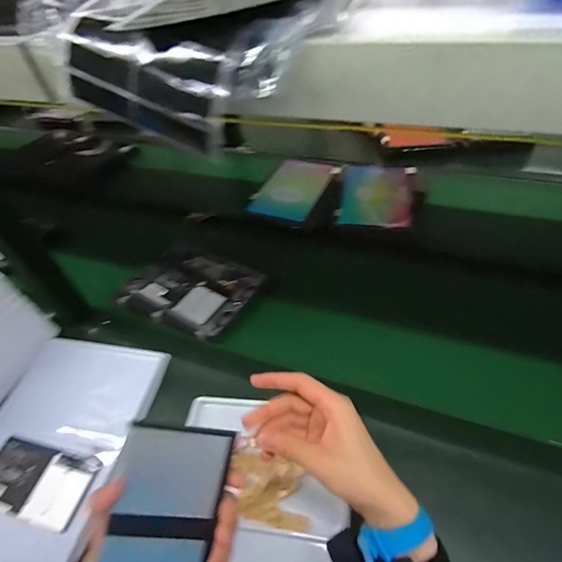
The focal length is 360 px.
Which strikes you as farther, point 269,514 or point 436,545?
point 269,514

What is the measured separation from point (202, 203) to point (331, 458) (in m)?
0.874

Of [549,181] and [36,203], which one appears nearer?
[549,181]

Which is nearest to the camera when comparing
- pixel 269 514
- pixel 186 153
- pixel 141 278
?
pixel 269 514

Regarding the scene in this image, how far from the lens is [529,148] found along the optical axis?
37.54 inches

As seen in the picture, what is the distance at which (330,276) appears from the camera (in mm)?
765

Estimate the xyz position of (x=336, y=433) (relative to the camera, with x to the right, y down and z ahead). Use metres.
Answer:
(0.051, 0.137, 0.323)

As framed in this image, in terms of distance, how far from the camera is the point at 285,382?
0.353 m

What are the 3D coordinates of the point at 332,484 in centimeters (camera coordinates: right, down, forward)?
(4.4, 17.6, 30.7)

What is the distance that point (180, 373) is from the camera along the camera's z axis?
2.024ft

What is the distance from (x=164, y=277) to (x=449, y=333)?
1.864 feet

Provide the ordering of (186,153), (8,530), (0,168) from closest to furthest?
1. (8,530)
2. (186,153)
3. (0,168)

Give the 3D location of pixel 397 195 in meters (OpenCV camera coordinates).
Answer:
(0.272, -0.199, 0.842)

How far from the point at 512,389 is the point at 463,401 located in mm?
77

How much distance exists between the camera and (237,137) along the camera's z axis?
110.3 centimetres

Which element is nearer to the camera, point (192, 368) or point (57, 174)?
point (192, 368)

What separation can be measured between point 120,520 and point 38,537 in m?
0.438

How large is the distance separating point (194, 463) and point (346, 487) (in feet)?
0.429

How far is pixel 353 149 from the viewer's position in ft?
3.535

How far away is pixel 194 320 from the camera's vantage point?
67.1 cm

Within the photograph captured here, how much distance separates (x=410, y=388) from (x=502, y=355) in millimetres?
164

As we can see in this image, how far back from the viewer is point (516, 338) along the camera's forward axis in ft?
1.962

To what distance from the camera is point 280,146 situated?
1.117 m
